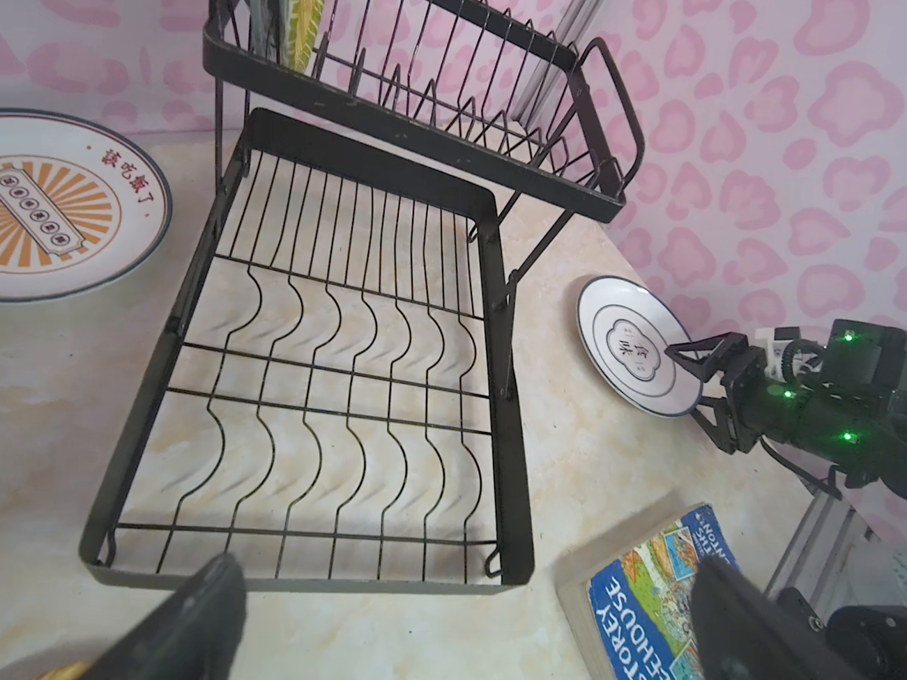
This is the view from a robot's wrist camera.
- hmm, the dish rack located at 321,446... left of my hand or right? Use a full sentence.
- To grasp the dish rack located at 321,446, the jaws have to slide left.
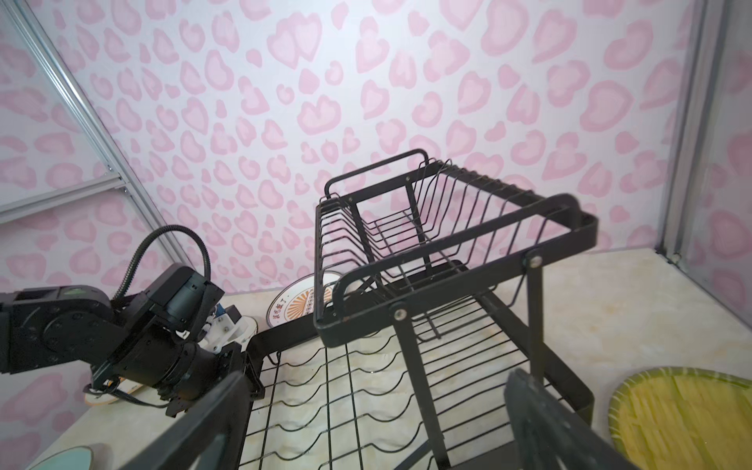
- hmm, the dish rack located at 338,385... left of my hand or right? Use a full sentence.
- To grasp the dish rack located at 338,385, the jaws have to slide left.
